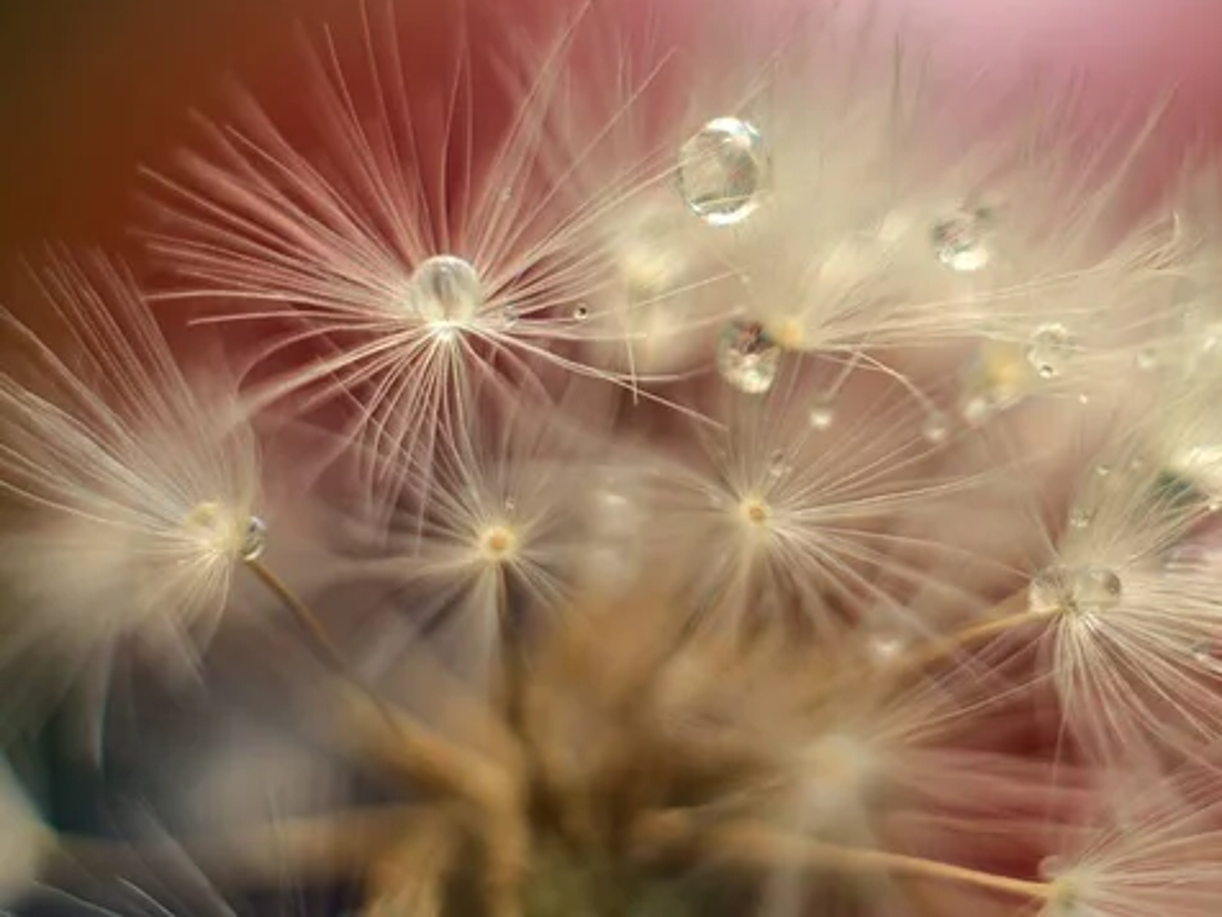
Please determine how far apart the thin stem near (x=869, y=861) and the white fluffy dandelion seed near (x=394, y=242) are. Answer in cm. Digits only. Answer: 2
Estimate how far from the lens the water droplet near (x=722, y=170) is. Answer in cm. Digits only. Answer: 5
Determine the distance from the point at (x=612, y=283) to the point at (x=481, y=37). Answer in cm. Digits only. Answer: 1
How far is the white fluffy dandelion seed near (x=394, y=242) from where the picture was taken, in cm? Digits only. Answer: 6
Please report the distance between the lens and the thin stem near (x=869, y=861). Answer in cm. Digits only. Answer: 6
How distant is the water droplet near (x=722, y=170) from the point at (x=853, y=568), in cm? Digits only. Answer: 1
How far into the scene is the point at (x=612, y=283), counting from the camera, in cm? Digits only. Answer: 6
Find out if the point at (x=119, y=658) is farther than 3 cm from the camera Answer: yes
